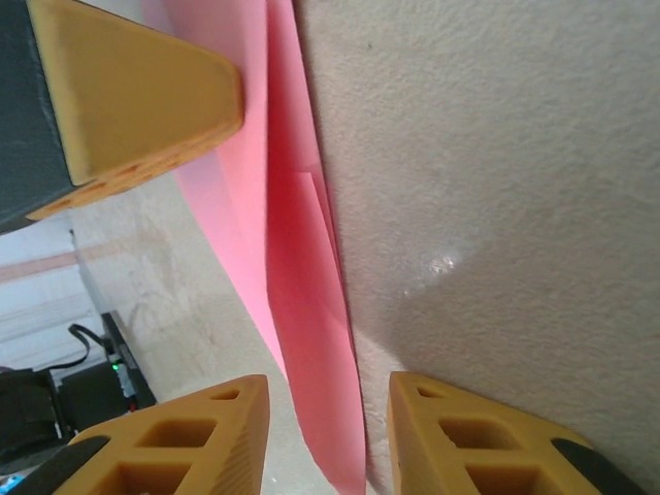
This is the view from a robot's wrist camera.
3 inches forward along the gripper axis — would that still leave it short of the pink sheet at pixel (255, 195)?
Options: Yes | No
No
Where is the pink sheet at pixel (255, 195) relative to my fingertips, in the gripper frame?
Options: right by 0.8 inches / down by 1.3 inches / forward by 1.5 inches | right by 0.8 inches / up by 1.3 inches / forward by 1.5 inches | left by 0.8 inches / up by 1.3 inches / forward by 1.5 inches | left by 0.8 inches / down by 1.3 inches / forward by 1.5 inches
left by 0.8 inches / up by 1.3 inches / forward by 1.5 inches
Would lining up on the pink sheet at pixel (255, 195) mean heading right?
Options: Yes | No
No
